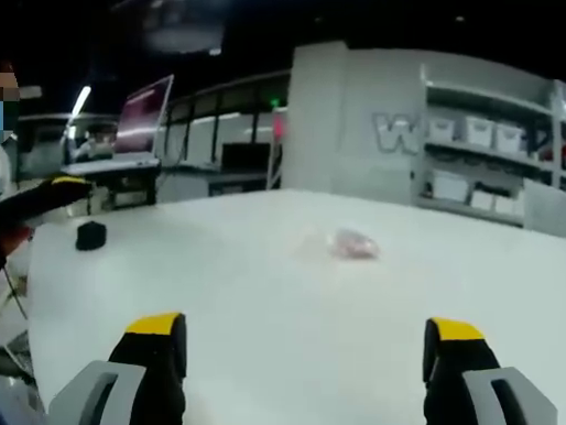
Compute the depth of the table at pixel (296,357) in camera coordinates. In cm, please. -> about 12.2 cm
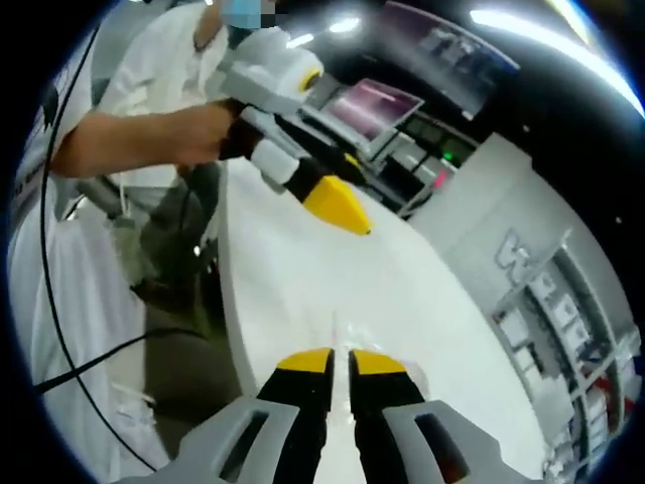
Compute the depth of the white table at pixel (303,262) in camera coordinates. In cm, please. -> about 19.3 cm
